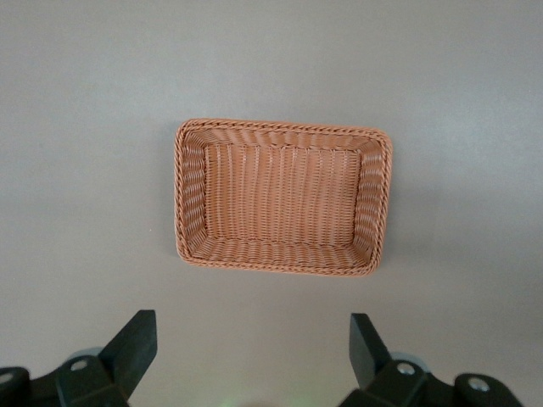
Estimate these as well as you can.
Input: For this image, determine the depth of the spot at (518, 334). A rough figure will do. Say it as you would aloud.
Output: sixty-three centimetres
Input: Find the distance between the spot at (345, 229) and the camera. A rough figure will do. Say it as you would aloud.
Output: sixty centimetres
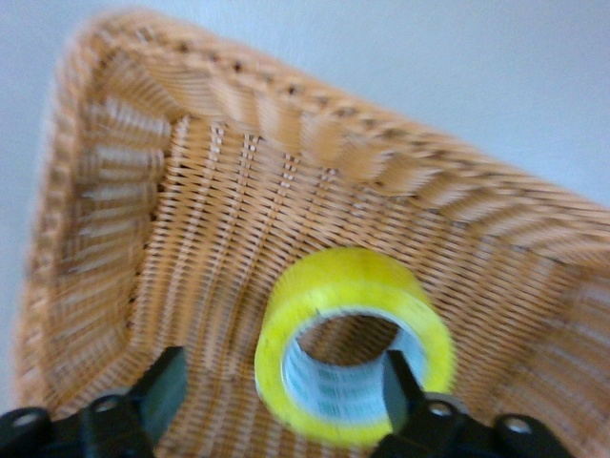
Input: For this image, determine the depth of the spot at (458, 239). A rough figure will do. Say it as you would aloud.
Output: twenty-four centimetres
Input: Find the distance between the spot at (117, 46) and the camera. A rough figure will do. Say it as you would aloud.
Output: fifteen centimetres
